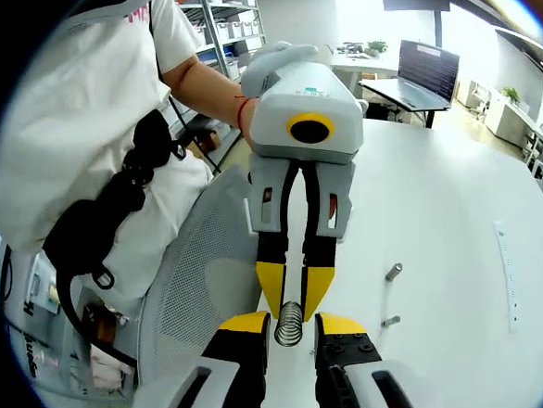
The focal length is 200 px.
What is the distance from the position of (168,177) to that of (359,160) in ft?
1.51

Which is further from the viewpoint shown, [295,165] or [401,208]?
[401,208]

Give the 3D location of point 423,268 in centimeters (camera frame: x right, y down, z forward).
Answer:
(28.3, 11.6, 27.0)

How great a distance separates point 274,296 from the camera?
12.9 centimetres

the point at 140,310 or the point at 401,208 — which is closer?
the point at 140,310

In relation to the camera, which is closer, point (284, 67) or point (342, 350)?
point (342, 350)

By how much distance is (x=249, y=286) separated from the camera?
0.35 meters

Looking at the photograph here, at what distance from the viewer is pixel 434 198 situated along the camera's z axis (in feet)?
1.17

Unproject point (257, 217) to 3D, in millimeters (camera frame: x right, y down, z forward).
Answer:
(-10, 10, 140)

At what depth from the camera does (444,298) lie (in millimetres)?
219

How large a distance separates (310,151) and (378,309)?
0.936 feet

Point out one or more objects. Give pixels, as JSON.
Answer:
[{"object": "spring", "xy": [288, 324]}, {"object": "mesh chair", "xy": [185, 290]}]

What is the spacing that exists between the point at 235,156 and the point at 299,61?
198.1 cm

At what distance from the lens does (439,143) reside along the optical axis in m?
0.48

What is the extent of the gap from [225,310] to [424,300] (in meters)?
0.36

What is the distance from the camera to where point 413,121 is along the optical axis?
168.5cm

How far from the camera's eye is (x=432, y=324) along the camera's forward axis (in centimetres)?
20.1

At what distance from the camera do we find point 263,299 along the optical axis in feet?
1.04
